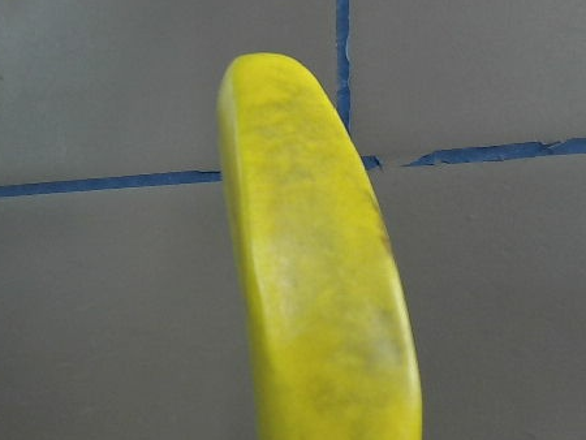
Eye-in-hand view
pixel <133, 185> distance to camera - 18.3 inches
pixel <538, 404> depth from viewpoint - 13.4 inches
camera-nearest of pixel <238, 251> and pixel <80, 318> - pixel <238, 251>
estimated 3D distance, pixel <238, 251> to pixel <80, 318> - 13.7 inches
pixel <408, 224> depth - 15.2 inches
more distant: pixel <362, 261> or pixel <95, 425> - pixel <95, 425>
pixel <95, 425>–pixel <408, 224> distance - 10.1 inches
